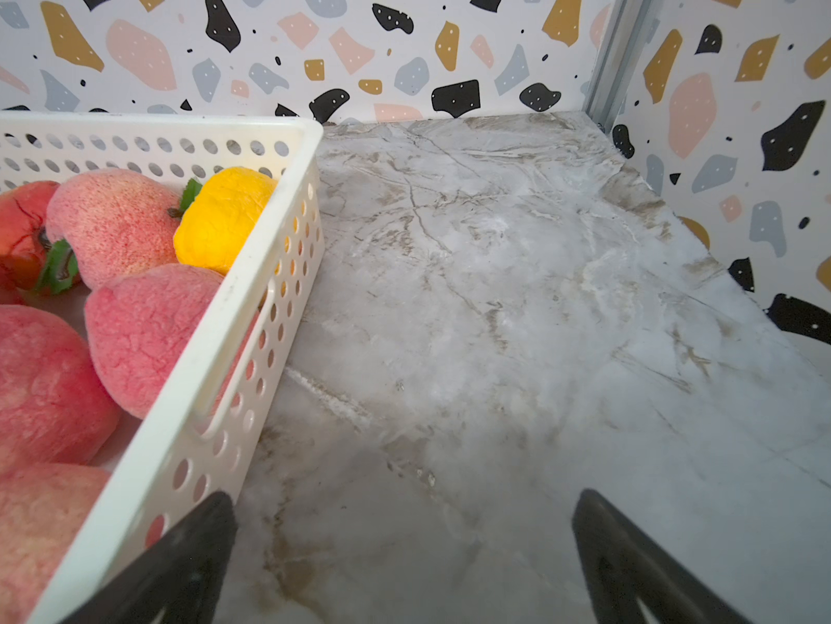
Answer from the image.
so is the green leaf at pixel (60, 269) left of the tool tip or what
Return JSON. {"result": true}
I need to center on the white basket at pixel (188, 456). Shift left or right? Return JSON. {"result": "left"}
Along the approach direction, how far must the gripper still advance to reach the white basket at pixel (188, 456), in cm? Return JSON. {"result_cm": 1.1}
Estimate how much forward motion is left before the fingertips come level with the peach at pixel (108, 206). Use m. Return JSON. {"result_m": 0.121}
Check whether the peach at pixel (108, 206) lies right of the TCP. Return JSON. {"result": false}
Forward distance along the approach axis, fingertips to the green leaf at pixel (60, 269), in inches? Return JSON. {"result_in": 4.6}
